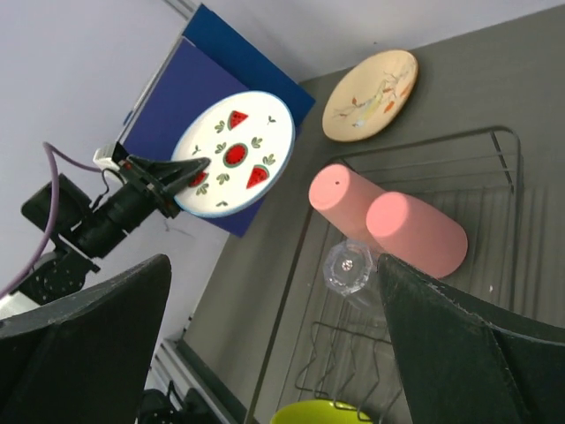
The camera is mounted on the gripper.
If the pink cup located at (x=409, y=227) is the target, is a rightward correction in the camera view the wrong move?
no
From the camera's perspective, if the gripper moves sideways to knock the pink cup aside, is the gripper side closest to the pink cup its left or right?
right
